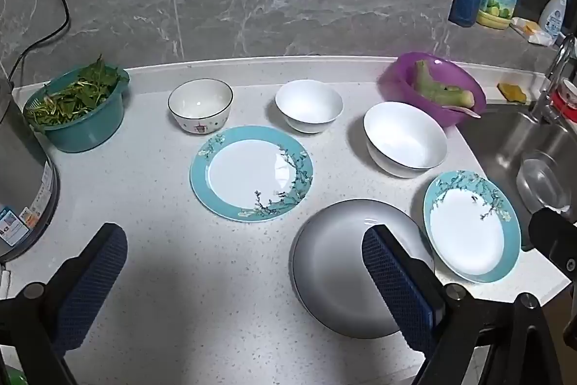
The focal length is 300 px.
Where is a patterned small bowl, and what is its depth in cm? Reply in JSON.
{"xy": [201, 105], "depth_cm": 71.5}
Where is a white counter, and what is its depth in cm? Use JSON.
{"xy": [175, 294], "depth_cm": 40.6}
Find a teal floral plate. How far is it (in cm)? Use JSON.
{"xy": [251, 172], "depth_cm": 57.6}
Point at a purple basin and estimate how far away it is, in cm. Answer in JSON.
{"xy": [433, 87], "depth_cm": 62.3}
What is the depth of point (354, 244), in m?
0.457
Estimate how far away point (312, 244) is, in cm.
46.0
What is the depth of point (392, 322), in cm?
35.4
